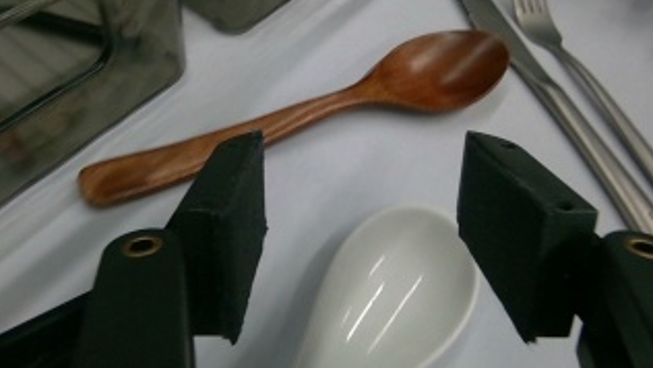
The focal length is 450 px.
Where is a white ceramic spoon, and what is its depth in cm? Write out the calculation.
Position in the image: (395, 298)
Opposite edges: (323, 284), (460, 331)
Size in pixels = √((460 − 323)² + (331 − 284)²) = 145 px
Actual size ≈ 4.4 cm
Depth = focal length × actual size / size in pixels = 450 × 4.4 / 145 = 13.7 cm
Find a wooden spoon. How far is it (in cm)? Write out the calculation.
Position in the image: (441, 71)
Opposite edges: (82, 171), (506, 53)
Size in pixels = √((506 − 82)² + (171 − 53)²) = 440 px
Actual size ≈ 18.0 cm
Depth = focal length × actual size / size in pixels = 450 × 18.0 / 440 = 18.4 cm
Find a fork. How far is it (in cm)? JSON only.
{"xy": [536, 21], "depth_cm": 25.0}
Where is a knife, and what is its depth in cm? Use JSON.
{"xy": [639, 211], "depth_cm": 18.2}
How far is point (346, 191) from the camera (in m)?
0.170
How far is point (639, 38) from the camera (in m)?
0.266
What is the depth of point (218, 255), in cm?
7.1
